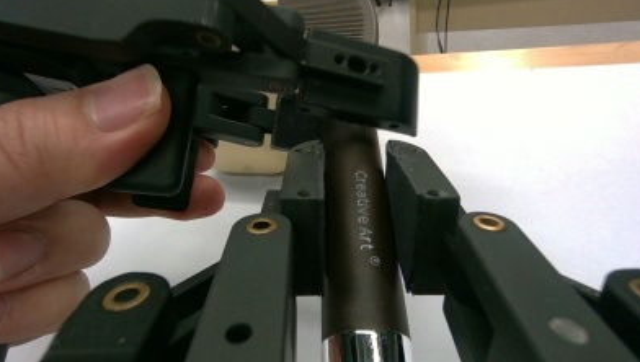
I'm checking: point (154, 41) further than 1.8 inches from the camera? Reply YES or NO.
YES.
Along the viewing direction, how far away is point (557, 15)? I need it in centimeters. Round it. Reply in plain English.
The distance from the camera to point (557, 15) is 155 centimeters.
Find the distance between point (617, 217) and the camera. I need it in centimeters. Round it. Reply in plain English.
The range from the camera to point (617, 217) is 19 centimeters.
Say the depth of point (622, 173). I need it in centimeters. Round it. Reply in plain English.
Point (622, 173) appears at a camera distance of 22 centimeters.
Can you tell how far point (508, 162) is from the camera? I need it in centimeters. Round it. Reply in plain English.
In camera coordinates, point (508, 162) has a depth of 24 centimeters.
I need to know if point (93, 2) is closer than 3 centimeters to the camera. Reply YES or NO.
NO.
